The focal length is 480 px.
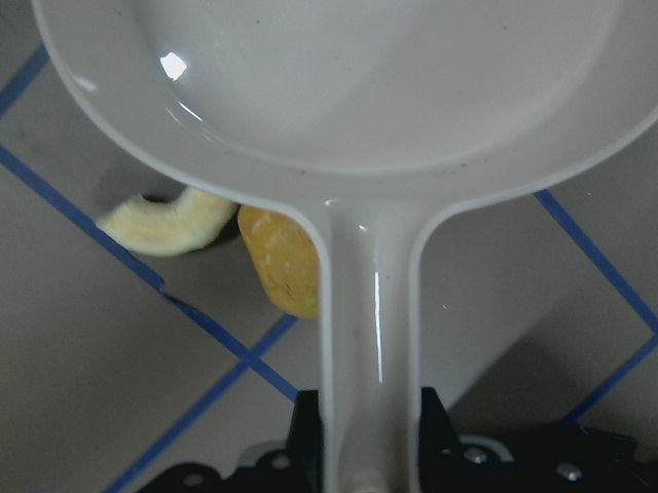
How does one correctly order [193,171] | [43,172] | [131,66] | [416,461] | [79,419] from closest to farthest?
1. [416,461]
2. [193,171]
3. [131,66]
4. [43,172]
5. [79,419]

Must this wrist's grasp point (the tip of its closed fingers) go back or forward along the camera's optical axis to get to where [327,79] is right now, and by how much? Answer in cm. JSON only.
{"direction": "forward", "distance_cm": 3.0}

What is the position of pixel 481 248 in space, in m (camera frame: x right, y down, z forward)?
(0.113, 0.000, 0.355)

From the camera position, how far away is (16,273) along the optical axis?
32.7 centimetres

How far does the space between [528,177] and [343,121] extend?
0.076m

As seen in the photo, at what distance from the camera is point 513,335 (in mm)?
374

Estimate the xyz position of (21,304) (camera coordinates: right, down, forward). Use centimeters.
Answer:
(-21.6, 3.9, 33.2)

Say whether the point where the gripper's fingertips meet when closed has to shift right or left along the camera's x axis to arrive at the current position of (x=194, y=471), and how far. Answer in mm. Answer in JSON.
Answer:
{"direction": "left", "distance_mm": 42}

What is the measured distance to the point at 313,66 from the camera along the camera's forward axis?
19.1cm

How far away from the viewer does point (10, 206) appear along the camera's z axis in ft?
1.042

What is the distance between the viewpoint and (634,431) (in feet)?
1.328

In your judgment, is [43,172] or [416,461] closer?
[416,461]

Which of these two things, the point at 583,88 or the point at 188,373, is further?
the point at 188,373

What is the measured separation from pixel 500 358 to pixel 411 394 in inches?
10.66

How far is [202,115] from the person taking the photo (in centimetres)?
19.2

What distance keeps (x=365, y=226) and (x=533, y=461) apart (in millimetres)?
76

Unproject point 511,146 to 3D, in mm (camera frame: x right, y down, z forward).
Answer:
(69, -39, 183)

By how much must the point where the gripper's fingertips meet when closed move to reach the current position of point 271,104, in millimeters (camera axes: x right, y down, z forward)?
(-36, -116, 32)

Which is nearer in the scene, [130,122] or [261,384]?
[130,122]

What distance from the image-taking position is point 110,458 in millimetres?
363

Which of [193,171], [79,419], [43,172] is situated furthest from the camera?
[79,419]

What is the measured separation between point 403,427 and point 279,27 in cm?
15.4

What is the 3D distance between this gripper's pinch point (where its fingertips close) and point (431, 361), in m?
0.224

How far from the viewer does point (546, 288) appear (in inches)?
14.47

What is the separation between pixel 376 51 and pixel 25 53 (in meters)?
0.242

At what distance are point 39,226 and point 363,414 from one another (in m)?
0.285

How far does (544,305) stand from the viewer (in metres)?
0.371
